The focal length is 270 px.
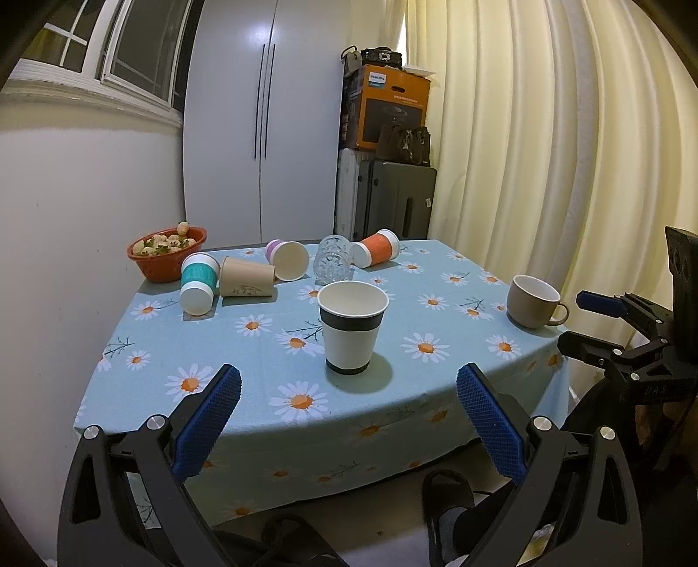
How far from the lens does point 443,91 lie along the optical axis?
3.792 ft

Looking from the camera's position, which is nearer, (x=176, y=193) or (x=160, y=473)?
(x=160, y=473)

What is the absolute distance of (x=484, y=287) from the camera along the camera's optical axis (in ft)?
1.749

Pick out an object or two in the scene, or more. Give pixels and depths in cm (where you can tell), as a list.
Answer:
- daisy tablecloth [244,349]: 32.4 cm
- glass [333,259]
- beige mug [533,300]: 36.9 cm
- white wall [65,217]
- black band [352,326]

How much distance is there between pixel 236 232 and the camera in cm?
162.1

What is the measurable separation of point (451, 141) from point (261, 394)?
1426mm

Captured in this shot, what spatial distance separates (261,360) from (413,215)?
1.280 metres

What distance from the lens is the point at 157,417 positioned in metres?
0.062

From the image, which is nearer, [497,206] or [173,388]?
[173,388]

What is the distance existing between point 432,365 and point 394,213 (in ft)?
3.837

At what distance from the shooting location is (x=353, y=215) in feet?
5.333

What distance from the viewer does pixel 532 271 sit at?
0.880 m

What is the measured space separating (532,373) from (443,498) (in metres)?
0.335

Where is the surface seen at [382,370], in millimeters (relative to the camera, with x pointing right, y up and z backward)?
(39, -94, -313)

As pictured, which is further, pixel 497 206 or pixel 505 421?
pixel 497 206

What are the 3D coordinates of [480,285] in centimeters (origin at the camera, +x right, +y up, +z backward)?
(28.7, 1.5, -54.6)

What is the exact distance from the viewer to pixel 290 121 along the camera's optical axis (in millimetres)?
1392

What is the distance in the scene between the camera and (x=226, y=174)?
1419 millimetres
